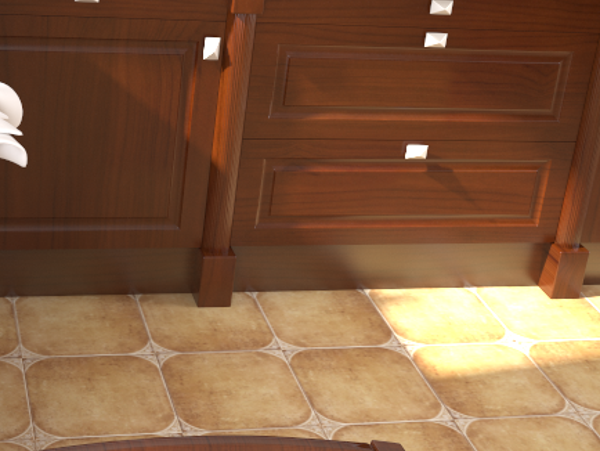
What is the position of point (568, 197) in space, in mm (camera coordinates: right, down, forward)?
(650, -73, 3048)

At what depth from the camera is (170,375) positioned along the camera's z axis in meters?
2.57

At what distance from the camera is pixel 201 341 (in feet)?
8.89

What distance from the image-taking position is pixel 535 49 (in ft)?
9.35

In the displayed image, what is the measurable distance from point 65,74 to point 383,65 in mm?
716

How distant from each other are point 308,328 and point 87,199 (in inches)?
22.9

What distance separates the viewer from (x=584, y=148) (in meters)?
2.99

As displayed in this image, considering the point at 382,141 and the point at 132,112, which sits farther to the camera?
the point at 382,141

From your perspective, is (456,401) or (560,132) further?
(560,132)

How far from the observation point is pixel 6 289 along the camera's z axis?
9.02 feet

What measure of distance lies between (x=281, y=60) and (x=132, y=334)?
68 centimetres

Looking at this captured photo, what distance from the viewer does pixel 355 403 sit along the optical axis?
2.57 meters

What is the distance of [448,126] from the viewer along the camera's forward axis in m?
2.87

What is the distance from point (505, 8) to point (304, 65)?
0.48 metres

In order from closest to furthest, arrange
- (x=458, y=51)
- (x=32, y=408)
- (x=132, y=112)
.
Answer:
(x=32, y=408)
(x=132, y=112)
(x=458, y=51)

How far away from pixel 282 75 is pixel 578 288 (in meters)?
0.97

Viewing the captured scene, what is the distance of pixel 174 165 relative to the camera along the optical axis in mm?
2718

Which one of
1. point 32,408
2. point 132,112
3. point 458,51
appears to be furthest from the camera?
point 458,51

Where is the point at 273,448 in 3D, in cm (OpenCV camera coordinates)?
(-2, 14, 78)

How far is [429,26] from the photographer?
274 centimetres

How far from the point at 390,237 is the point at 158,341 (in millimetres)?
634

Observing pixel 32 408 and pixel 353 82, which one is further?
pixel 353 82

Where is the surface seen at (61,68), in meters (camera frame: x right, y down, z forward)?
(-0.50, -0.33, 2.53)
